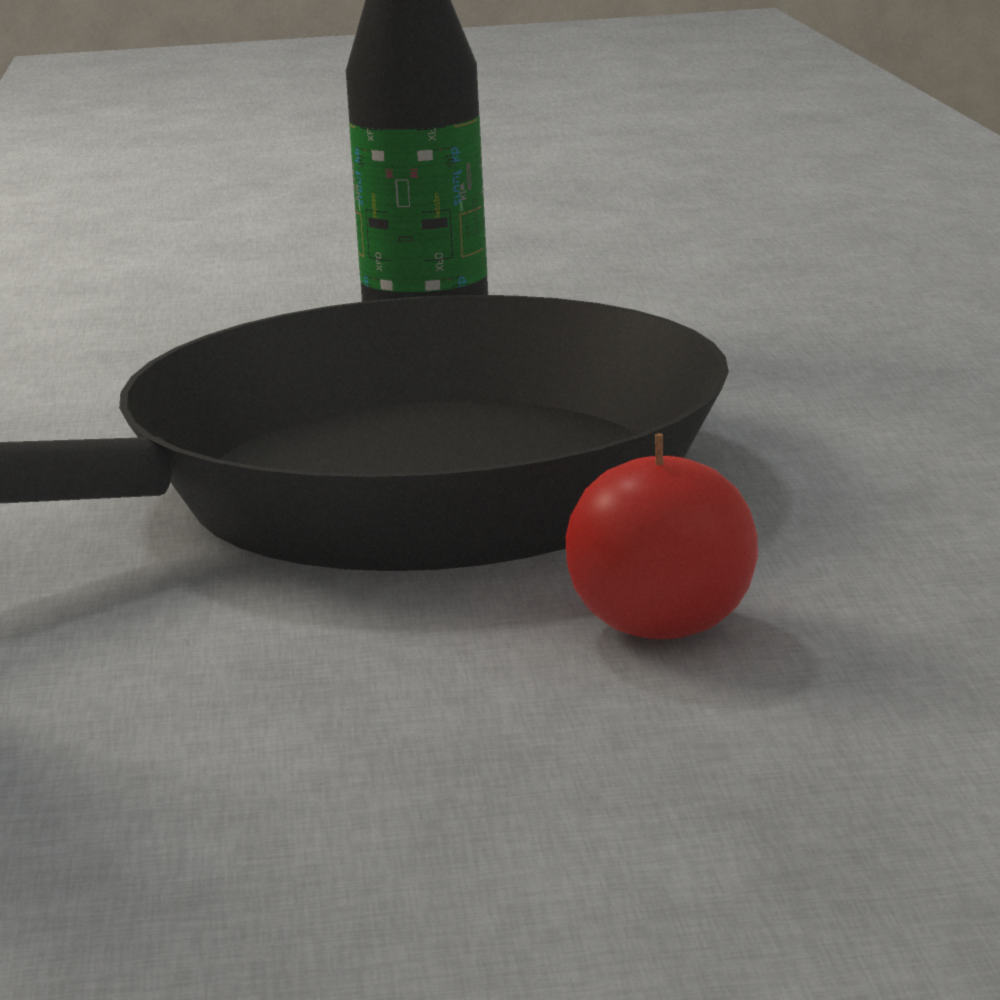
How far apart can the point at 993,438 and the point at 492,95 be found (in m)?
0.89

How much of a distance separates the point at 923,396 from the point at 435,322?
0.711 feet

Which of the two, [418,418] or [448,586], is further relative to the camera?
[418,418]

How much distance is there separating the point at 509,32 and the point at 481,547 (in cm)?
131.2

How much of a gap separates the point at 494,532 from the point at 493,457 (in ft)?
0.38

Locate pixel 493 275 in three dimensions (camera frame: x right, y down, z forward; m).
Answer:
(-0.004, -0.121, 1.200)

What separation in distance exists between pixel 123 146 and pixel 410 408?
0.70m

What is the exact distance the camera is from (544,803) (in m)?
0.63

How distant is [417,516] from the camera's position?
2.566 feet

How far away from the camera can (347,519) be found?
0.79 meters

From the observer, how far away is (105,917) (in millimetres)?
585

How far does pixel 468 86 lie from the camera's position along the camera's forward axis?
3.283 feet

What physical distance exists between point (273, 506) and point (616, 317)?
22.4cm

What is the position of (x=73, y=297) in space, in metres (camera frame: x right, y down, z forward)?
(-0.230, -0.109, 1.198)

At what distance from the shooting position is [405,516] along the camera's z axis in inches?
30.80

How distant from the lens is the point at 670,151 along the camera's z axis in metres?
1.49

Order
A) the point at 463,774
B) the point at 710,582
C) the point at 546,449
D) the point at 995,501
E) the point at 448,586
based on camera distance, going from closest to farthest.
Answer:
the point at 463,774 → the point at 710,582 → the point at 448,586 → the point at 995,501 → the point at 546,449

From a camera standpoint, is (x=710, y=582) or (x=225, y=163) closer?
(x=710, y=582)

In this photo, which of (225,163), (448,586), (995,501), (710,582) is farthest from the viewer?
(225,163)

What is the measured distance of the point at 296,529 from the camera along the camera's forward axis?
31.47 inches

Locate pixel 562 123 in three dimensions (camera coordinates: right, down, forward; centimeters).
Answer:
(4.5, -27.2, 160.3)

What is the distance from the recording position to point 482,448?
917mm
